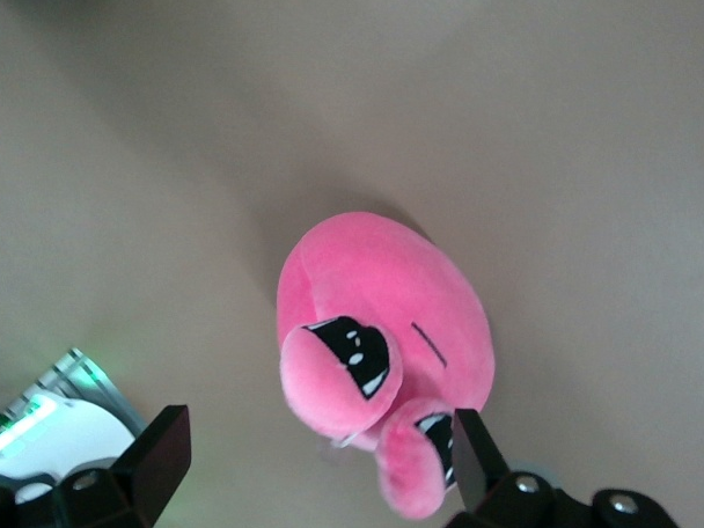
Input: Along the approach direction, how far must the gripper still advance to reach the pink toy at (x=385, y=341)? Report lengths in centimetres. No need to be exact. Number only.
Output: 7
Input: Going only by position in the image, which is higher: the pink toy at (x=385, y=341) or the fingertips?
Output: the pink toy at (x=385, y=341)
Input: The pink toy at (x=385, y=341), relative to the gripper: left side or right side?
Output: right
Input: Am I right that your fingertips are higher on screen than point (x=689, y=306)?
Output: no
